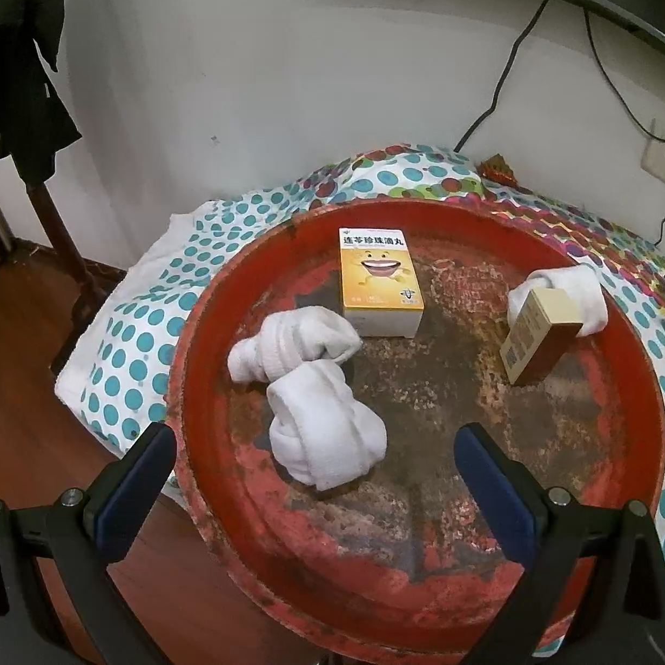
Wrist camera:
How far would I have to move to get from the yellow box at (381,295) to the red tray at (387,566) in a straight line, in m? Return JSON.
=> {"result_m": 0.156}
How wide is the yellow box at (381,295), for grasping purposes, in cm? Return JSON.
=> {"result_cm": 5.0}
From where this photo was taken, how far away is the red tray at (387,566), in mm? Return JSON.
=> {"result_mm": 129}
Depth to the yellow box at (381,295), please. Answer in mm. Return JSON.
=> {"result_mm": 205}
